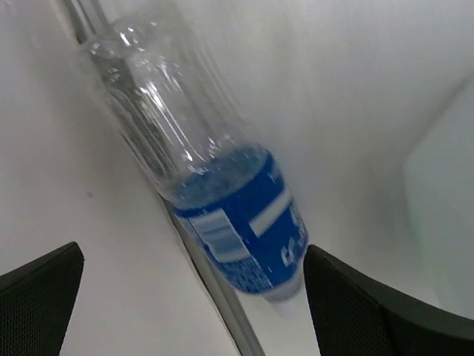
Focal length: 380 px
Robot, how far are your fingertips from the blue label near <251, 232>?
5.6 centimeters
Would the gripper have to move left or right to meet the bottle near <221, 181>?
right
